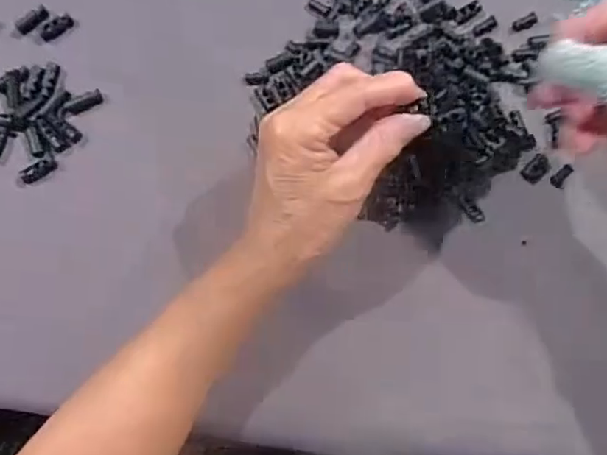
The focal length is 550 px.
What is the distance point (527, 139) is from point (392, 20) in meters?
0.124

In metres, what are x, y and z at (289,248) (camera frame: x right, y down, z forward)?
(-0.007, 0.012, 0.289)

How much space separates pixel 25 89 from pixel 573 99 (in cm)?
34.4

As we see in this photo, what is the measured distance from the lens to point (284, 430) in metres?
0.345

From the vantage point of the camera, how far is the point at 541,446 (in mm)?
326

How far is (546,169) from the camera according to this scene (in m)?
0.369

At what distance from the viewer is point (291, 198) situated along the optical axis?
11.14 inches

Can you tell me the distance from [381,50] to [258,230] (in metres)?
0.173

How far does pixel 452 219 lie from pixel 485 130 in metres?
0.064

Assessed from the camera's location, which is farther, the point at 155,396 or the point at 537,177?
the point at 537,177

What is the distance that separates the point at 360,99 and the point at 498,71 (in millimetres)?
143

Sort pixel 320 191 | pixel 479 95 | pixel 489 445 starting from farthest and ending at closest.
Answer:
pixel 479 95
pixel 489 445
pixel 320 191

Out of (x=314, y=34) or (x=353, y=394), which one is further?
(x=314, y=34)

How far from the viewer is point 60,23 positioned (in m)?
0.388

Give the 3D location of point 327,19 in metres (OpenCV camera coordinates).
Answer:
(0.017, -0.144, 0.391)

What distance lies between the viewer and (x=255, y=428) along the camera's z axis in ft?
1.120

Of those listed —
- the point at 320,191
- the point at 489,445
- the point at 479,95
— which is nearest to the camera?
the point at 320,191

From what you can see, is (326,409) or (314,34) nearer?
(326,409)

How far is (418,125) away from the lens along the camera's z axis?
300 mm

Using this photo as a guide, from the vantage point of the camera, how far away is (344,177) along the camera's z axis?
0.286m

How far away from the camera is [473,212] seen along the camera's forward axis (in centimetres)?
36.1

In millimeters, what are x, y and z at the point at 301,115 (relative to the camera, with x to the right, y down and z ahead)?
(-1, -57, 282)

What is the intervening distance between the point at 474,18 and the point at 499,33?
2.0 cm
